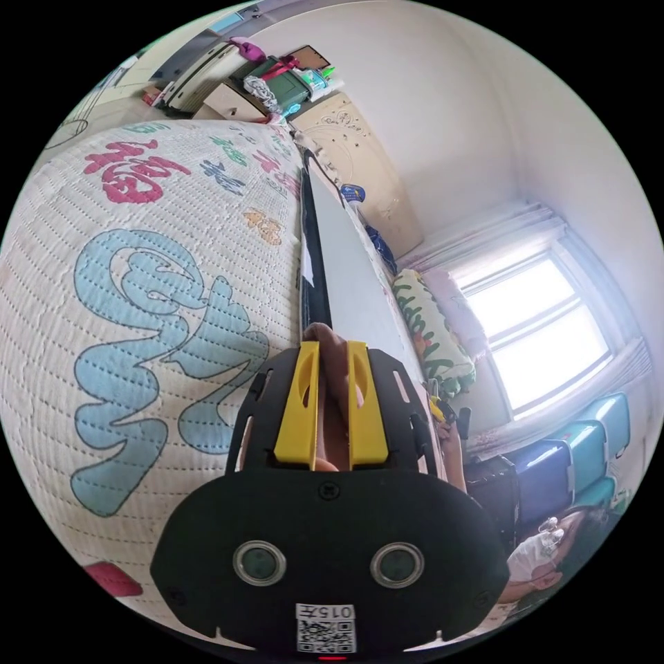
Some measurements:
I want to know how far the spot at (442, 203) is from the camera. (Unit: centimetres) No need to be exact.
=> 225 cm
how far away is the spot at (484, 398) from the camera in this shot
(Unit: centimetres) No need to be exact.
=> 160 cm
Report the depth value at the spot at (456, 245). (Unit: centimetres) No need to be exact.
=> 225 cm
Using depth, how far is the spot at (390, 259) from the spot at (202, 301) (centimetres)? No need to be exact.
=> 278 cm
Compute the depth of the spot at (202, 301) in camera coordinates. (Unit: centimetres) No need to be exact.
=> 16 cm
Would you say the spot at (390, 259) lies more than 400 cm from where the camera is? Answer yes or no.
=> no
